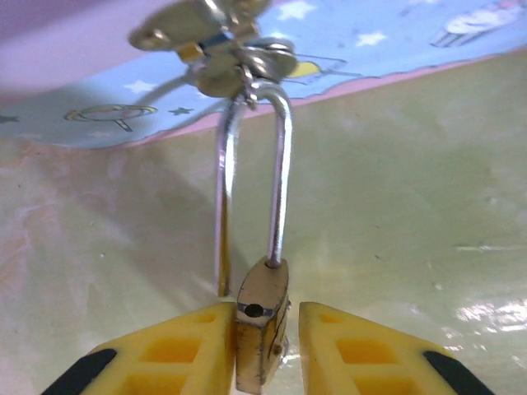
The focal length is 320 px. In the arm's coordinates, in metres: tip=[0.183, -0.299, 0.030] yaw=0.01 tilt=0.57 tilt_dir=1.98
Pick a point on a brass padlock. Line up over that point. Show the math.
Brass padlock: at (262, 329)
Going straight down, the gripper lands at: (267, 298)
Offset right in the picture ~ 0.003 m
Offset up in the picture ~ -0.003 m
Picture right, in the arm's axes = (cos(yaw), sin(yaw)) = (cos(0.01), sin(0.01)) = (1.000, 0.010)
Picture up, in the arm's axes = (-sin(yaw), cos(yaw)) = (-0.010, 1.000)
Move = offset right * picture right + offset up * picture up = 0.003 * (1.000, 0.010) + (-0.003) * (-0.010, 1.000) = (0.003, -0.003) m
Goal = tip + move = (0.183, -0.299) + (0.003, -0.003) = (0.186, -0.302) m
Length of the move = sqrt(0.003**2 + (-0.003)**2) = 0.004 m
Lined up before moving (within 0.02 m)? 0.004 < 0.02, so yes
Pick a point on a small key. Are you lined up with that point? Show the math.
Small key: at (222, 45)
Going straight down, the gripper lands at: (267, 298)
Offset right in the picture ~ 0.002 m
Offset up in the picture ~ 0.056 m
Picture right, in the arm's axes = (cos(yaw), sin(yaw)) = (cos(0.01), sin(0.01)) = (1.000, 0.010)
Picture up, in the arm's axes = (-sin(yaw), cos(yaw)) = (-0.010, 1.000)
Move = offset right * picture right + offset up * picture up = 0.002 * (1.000, 0.010) + 0.056 * (-0.010, 1.000) = (0.001, 0.056) m
Goal = tip + move = (0.183, -0.299) + (0.001, 0.056) = (0.184, -0.243) m
Length of the move = sqrt(0.001**2 + 0.056**2) = 0.056 m
Lined up (within 0.02 m)? 0.056 >= 0.02, so no
